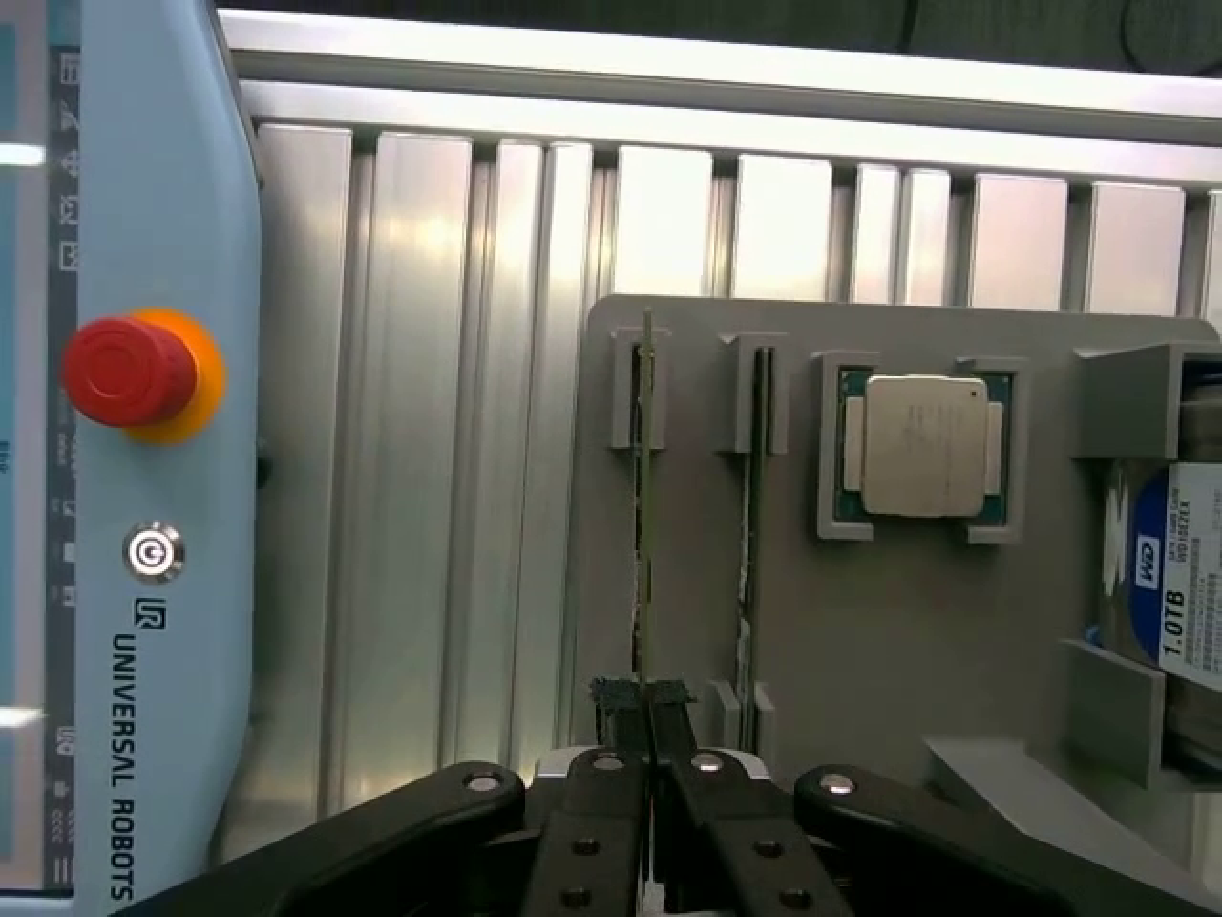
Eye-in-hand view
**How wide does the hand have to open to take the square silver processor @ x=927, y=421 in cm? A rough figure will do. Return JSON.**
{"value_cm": 4}

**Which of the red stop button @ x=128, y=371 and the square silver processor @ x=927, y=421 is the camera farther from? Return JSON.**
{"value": "square silver processor"}

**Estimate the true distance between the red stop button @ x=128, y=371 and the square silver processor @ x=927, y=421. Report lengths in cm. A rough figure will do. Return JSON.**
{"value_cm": 22}

